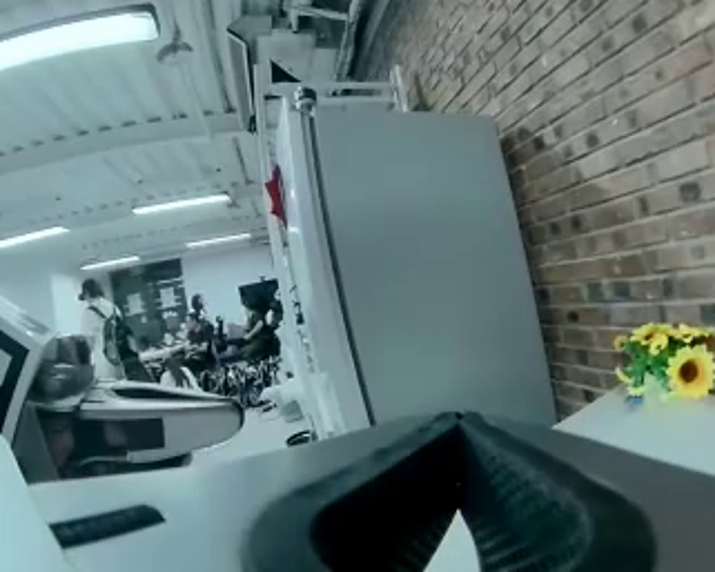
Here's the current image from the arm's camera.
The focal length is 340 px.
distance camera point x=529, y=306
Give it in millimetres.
786

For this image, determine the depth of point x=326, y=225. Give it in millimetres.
685

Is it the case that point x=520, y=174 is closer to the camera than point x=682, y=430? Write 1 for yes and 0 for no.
0

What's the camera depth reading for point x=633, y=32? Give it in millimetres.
393

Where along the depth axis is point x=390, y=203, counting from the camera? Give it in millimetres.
711

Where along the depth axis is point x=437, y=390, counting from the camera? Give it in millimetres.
720

